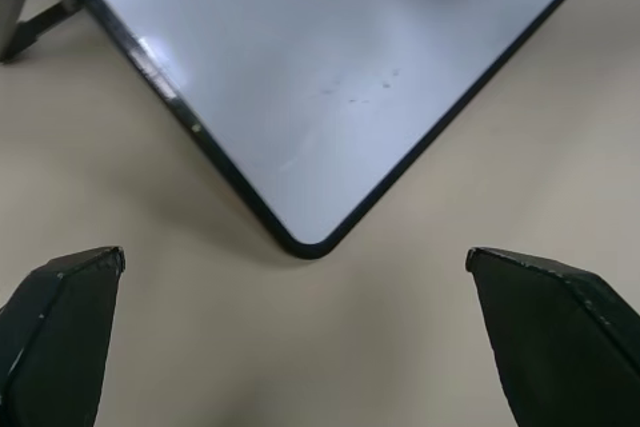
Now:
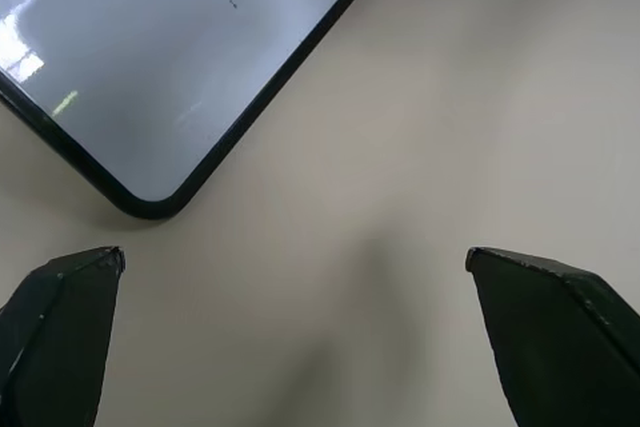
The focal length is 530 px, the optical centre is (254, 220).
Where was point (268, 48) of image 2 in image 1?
[416, 117]
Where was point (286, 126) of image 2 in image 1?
[424, 187]
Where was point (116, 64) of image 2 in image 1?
[291, 120]
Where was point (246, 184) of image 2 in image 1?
[386, 235]
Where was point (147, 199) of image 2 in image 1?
[304, 238]
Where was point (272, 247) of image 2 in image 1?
[408, 295]
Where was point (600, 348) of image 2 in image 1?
on the gripper
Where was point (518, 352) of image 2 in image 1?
on the gripper
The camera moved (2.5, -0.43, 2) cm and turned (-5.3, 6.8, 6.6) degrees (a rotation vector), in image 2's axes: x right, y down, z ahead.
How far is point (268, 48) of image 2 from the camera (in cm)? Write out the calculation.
Match in image 1: (416, 117)
Lens distortion: small
Corrected for the turn = (416, 117) rotated by (5.3, -6.8, -6.6) degrees = (337, 54)
Parallax in x = 337 - 268 = 69 px
Pixels from centre = 337 - 254 = 83 px
Depth = (focal length * move right - pixels from centre * move ahead) / parallax = (530 * 2.5 - 83 * 2) / 69 = (1325 - 166) / 69 = 1159 / 69 = 16.8 cm
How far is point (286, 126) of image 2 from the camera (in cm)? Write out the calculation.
Match in image 1: (424, 187)
Lens distortion: small
Corrected for the turn = (424, 187) rotated by (5.3, -6.8, -6.6) degrees = (351, 124)
Parallax in x = 351 - 286 = 65 px
Pixels from centre = 351 - 254 = 97 px
Depth = (focal length * move right - pixels from centre * move ahead) / parallax = (530 * 2.5 - 97 * 2) / 65 = (1325 - 194) / 65 = 1131 / 65 = 17.4 cm
